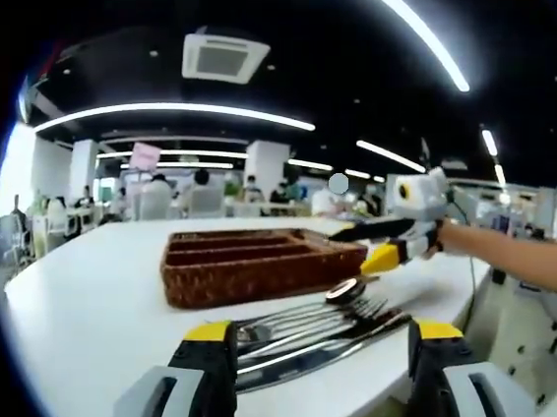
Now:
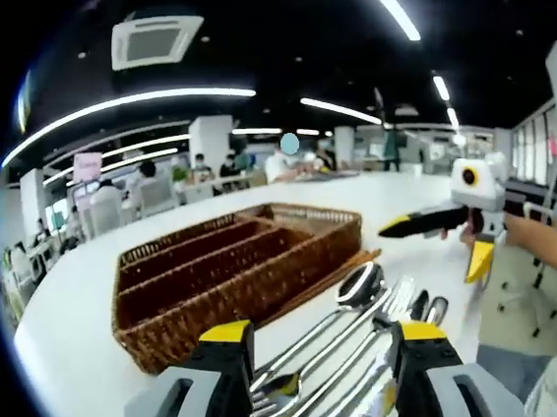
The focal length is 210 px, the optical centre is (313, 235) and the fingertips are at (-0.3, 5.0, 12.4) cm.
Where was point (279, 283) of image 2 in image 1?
[288, 275]
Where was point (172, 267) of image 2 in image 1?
[213, 248]
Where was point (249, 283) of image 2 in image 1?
[266, 268]
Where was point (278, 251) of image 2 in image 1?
[292, 253]
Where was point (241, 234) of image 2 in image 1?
[271, 242]
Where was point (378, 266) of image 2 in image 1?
[363, 280]
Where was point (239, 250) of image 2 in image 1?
[266, 250]
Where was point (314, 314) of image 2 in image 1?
[307, 300]
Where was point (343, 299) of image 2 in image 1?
[331, 296]
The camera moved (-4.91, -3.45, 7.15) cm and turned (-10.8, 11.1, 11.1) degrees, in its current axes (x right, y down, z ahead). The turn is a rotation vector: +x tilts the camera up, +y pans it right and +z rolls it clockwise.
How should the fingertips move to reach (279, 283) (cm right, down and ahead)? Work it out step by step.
Match in image 1: (288, 275)
Lens distortion: small
Without the rotation = (288, 275) rotated by (10.8, -11.1, -11.1) degrees = (251, 244)
Disparity in y = 244 - 283 = -39 px
Pixels from centre = 244 - 235 = 9 px
Depth = (focal length * move down - pixels from centre * move ahead) / disparity = (210 * (-3.45) - 9 * 7.15) / (-39) = (-724.5 - 64.35) / (-39) = -788.85 / (-39) = 20.2 cm
Right of the camera: about -3.3 cm
Down from the camera: about 4.8 cm
Offset = (right, down, depth) - fingertips = (-3.3, 4.8, 20.2) - (-0.3, 5.0, 12.4) = (-3.0, -0.2, 7.8) cm
Would closing now pinch that exact spot? no
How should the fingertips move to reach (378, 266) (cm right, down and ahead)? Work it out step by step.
Match in image 1: (363, 280)
Lens distortion: small
Without the rotation = (363, 280) rotated by (10.8, -11.1, -11.1) degrees = (325, 233)
Disparity in x = 325 - 378 = -53 px
Pixels from centre = 325 - 313 = 12 px
Depth = (focal length * move right - pixels from centre * move ahead) / disparity = (210 * (-4.91) - 12 * 7.15) / (-53) = (-1031.1 - 85.8) / (-53) = -1116.9 / (-53) = 21.1 cm
Right of the camera: about 6.8 cm
Down from the camera: about 3.2 cm
Offset = (right, down, depth) - fingertips = (6.8, 3.2, 21.1) - (-0.3, 5.0, 12.4) = (7.1, -1.8, 8.7) cm
Would closing now pinch that exact spot? no
